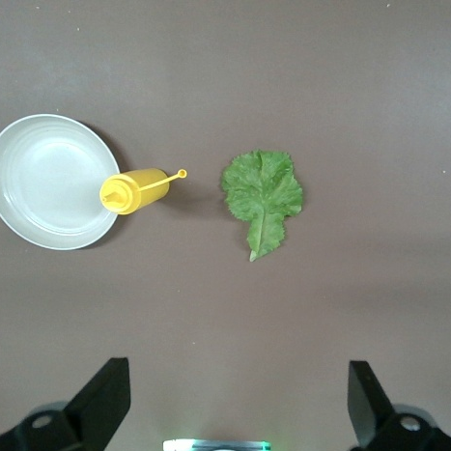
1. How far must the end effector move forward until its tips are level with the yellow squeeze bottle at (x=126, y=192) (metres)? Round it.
0.27 m ahead.
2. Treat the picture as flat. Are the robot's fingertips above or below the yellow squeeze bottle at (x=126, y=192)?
The robot's fingertips appear below the yellow squeeze bottle at (x=126, y=192) in the picture.
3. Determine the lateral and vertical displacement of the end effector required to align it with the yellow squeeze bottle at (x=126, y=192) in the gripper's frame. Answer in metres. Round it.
It's 0.15 m left and 0.08 m up in the gripper's frame.
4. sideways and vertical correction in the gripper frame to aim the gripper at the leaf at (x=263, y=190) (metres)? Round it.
Aligning the claw with the leaf at (x=263, y=190) in the tool frame takes 0.01 m right and 0.08 m up.
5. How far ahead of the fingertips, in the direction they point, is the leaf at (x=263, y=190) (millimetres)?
404 mm from the fingertips.
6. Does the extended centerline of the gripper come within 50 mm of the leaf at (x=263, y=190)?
no
